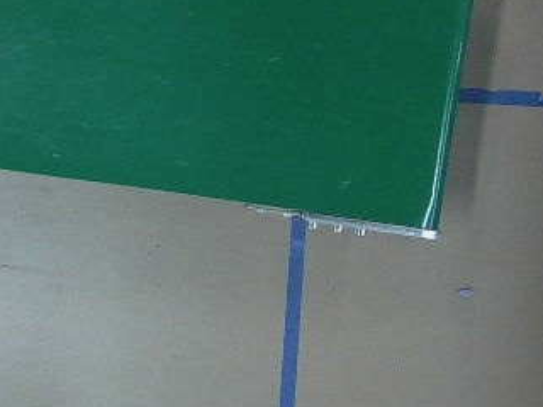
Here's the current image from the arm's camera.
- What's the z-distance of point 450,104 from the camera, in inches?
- approximately 17.5in
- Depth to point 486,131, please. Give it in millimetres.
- approximately 517mm
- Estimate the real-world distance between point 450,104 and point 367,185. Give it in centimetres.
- approximately 6.7cm
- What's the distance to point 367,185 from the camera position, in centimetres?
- approximately 44.6cm
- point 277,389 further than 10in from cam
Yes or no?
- yes
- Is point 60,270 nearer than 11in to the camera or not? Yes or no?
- no
